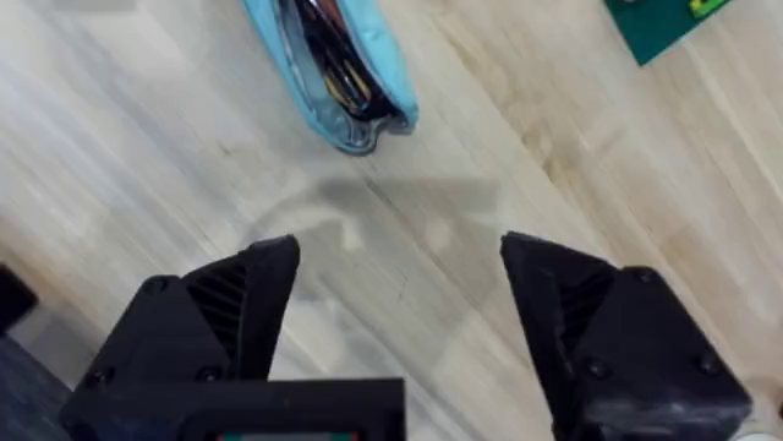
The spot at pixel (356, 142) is 0.051 m above the table.
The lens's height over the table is 0.405 m.
